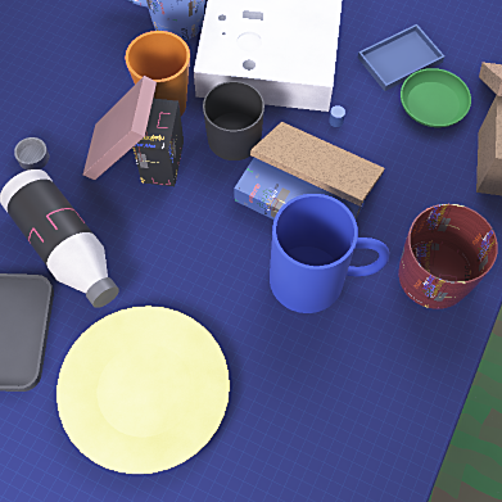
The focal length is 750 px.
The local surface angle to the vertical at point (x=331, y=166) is 61 degrees.
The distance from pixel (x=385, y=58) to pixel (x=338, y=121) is 115 mm.
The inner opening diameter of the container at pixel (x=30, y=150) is 31 mm.
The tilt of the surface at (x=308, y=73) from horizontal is 0 degrees.
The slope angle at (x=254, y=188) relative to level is 1 degree.
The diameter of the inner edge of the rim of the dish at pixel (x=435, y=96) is 76 mm.
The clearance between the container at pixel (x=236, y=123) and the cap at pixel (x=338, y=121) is 79 mm.
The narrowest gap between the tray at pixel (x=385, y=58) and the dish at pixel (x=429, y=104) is 5 mm.
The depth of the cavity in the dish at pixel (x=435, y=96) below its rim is 12 mm.
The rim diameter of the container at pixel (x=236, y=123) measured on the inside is 62 mm.
